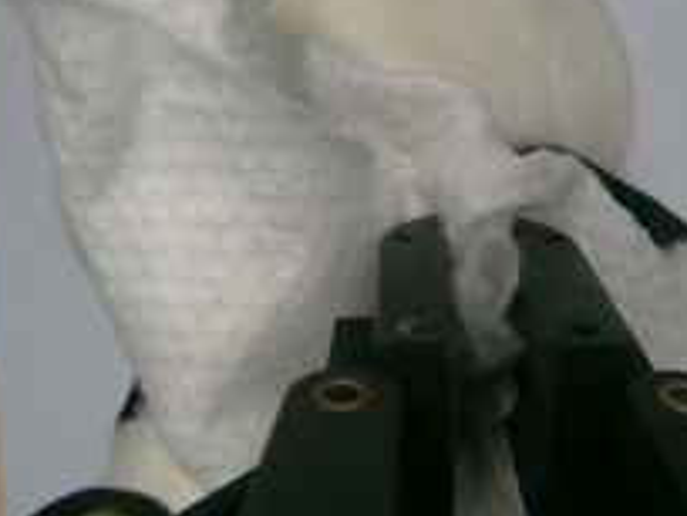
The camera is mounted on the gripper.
measured depth of the wipe at 223,187:
4.0 inches.
real distance pixel 42,264 to the wipe at 223,187:
6.6 inches.
pixel 308,160 depth (from camera):
4.2 inches.
